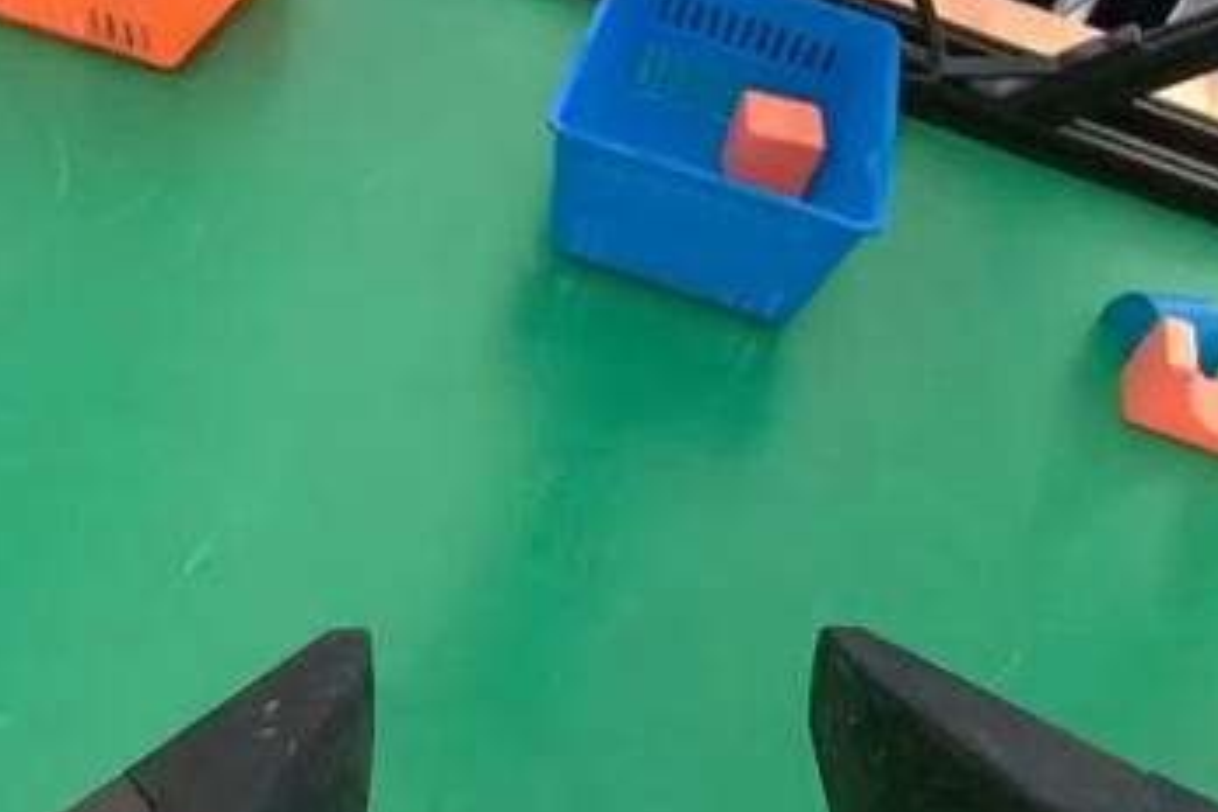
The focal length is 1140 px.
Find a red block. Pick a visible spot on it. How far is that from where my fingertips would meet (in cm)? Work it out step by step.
Where the fingertips would meet: at (590, 699), depth ≈ 11.0 cm
Red block: at (775, 138), depth ≈ 42.7 cm
Ahead = object depth - fingertip depth = 42.7 - 11.0 = 31.7 cm
Right of the fingertips ≈ 9.9 cm
Down from the fingertips ≈ -15.6 cm
Distance = √(ahead² + right² + down²) = √(31.7² + 9.9² + (-15.6)²) = 36.7 cm
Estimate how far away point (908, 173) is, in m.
0.488
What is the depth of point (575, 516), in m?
0.332
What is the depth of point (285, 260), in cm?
37.9
